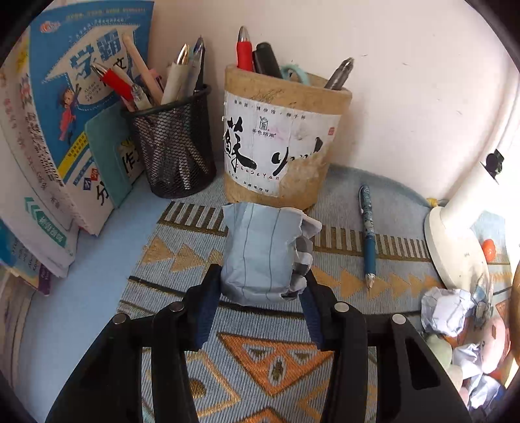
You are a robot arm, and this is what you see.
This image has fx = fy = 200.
<question>Would shoving the pen cup at (170, 135) rightward bring it closer to the middle of the picture?</question>
<answer>yes</answer>
<question>To spot the pen cup at (170, 135) near the end of an edge-to-edge sweep of the photo, should the sweep begin at the left or right edge?</question>
<answer>right</answer>
